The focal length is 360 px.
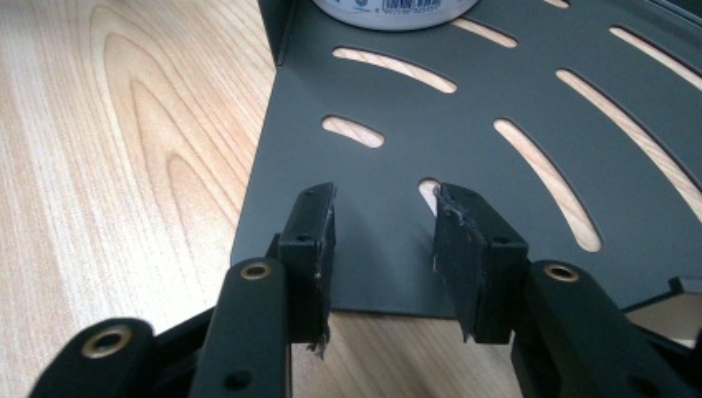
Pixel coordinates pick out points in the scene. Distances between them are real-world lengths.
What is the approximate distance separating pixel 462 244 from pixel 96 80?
17.1 centimetres

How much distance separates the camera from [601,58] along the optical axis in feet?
0.494

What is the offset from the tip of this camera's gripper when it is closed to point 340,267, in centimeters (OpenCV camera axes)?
(-1.2, 1.4, -0.3)

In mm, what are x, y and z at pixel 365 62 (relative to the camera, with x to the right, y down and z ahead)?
(6, -59, 156)

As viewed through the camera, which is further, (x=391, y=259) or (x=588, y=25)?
(x=588, y=25)

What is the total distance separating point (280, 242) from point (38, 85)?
6.47 inches

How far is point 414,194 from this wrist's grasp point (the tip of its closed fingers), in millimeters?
18

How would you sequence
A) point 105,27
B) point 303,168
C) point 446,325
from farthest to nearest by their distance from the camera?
point 105,27 > point 303,168 > point 446,325

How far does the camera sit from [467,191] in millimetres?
88

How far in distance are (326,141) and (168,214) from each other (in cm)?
6.1

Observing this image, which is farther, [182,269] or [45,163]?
[45,163]

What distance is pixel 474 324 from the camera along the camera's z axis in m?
0.074

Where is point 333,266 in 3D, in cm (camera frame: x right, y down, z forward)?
(-0.5, 2.1, 11.0)

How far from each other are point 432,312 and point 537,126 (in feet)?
0.269

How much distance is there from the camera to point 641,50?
0.499 ft

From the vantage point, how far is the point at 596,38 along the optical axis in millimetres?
156

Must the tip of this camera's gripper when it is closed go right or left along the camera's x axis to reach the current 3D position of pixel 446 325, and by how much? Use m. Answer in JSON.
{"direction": "right", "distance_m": 0.018}

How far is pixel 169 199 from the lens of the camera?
127mm

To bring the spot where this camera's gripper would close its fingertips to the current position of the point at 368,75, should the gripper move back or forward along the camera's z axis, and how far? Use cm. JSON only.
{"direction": "forward", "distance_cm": 3.9}

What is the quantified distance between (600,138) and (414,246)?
0.272ft

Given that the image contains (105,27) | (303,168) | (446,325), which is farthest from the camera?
(105,27)

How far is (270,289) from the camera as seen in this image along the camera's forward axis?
62 mm

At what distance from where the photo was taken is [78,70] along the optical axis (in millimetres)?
163

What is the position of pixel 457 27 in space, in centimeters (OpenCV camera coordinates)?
(4.9, -7.8, 16.4)

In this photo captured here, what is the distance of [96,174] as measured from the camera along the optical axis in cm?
13.3

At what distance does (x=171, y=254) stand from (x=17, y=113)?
10.4 centimetres
